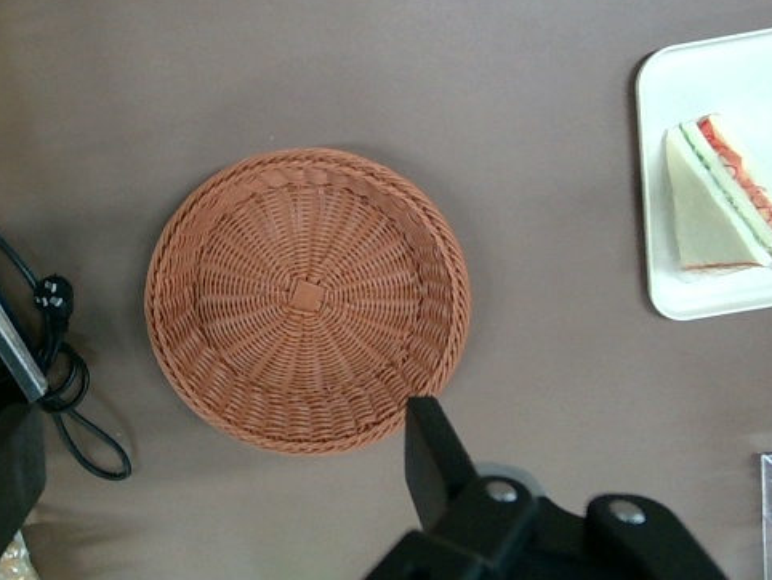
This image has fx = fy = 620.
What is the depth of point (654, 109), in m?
0.568
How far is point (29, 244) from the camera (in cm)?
60.6
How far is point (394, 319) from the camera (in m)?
0.603
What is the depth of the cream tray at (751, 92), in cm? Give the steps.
Actual size ≈ 26.5 cm
Edge pixels: (723, 37), (734, 313)
Size in pixels = √((734 - 723)² + (313 - 37)²) = 276 px
Depth = focal length × actual size / size in pixels = 620 × 26.5 / 276 = 59.5 cm
